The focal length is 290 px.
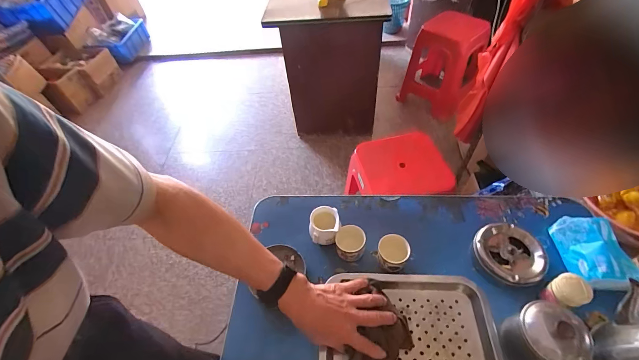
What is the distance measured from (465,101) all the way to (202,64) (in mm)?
2152

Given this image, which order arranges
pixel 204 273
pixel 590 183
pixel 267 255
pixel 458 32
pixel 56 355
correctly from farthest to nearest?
1. pixel 458 32
2. pixel 204 273
3. pixel 590 183
4. pixel 267 255
5. pixel 56 355

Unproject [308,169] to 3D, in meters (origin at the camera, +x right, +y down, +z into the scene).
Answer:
(-0.067, -0.061, 1.756)

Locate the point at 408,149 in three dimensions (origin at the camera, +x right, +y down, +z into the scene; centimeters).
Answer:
(34.2, -11.8, 112.0)

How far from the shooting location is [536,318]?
449 millimetres

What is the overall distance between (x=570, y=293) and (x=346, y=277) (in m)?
0.367

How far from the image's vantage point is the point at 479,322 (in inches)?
19.55

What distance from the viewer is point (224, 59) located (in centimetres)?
248.8

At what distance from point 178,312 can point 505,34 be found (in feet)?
5.320

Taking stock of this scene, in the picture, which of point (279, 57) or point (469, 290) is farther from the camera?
point (279, 57)

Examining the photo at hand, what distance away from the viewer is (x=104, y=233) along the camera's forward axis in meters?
1.557

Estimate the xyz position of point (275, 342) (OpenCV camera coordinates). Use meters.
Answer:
(-0.078, 0.291, 0.521)

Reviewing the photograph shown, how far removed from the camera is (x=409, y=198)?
0.698 meters

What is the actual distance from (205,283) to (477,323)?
1.169 meters

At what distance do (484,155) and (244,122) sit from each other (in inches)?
59.77

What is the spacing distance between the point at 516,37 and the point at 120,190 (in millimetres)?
1116

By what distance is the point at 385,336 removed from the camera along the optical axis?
0.483 m

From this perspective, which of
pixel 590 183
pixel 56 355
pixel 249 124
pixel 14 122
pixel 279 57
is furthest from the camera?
pixel 279 57

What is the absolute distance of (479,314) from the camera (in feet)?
1.639

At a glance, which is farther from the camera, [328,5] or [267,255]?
[328,5]

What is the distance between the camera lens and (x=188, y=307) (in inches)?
50.34

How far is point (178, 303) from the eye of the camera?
128.9 centimetres

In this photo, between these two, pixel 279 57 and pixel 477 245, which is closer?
pixel 477 245
